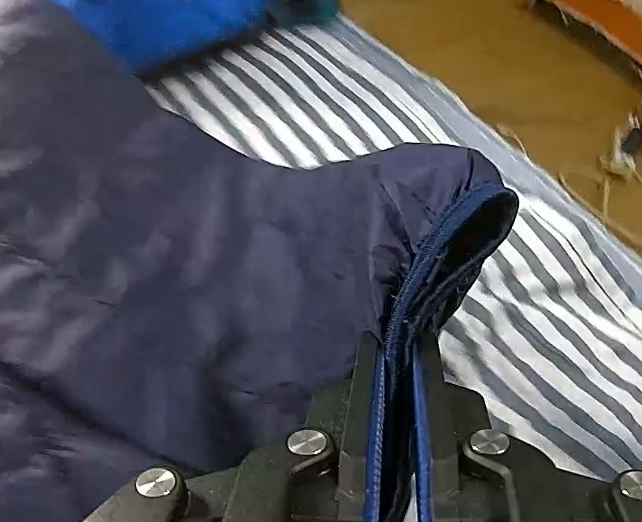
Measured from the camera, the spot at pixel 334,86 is 40.7 cm away.
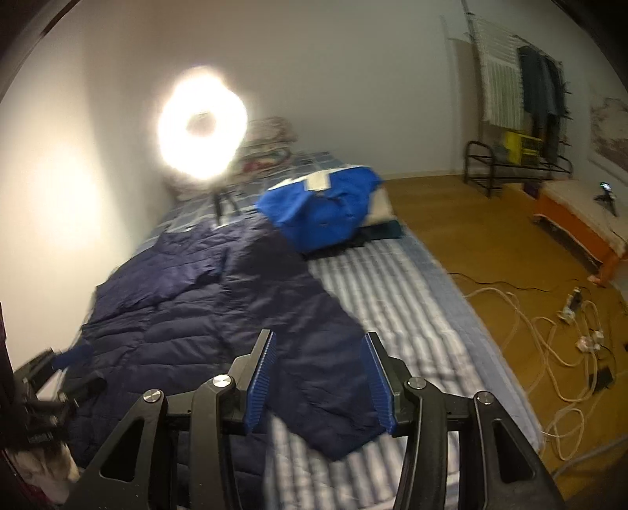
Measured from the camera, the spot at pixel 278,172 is 124.0 cm away.
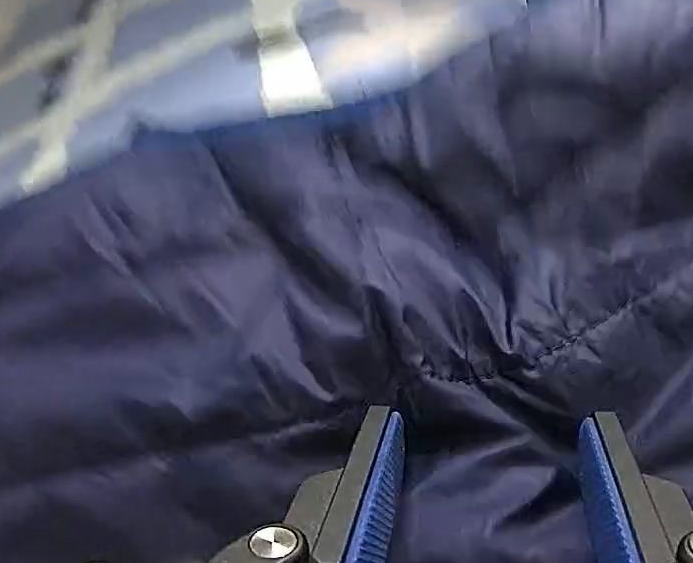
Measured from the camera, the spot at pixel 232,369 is 15.1 cm away.
